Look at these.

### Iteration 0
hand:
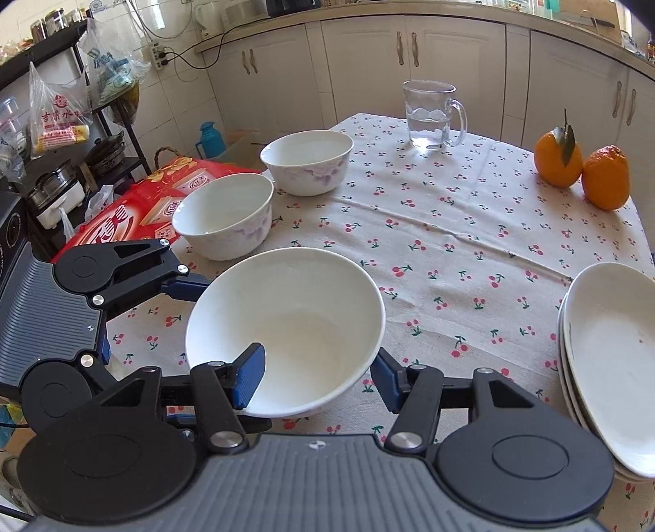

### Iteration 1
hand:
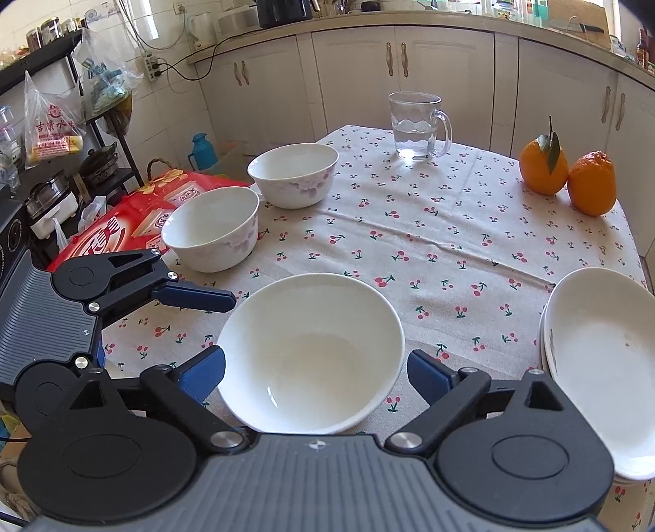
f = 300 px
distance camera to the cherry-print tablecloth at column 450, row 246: 0.283 metres
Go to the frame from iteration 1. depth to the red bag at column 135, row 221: 0.486 metres
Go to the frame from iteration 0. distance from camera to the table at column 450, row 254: 0.261 metres
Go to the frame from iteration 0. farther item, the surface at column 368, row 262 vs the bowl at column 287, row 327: the surface at column 368, row 262
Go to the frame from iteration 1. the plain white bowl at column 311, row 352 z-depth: 0.186 metres
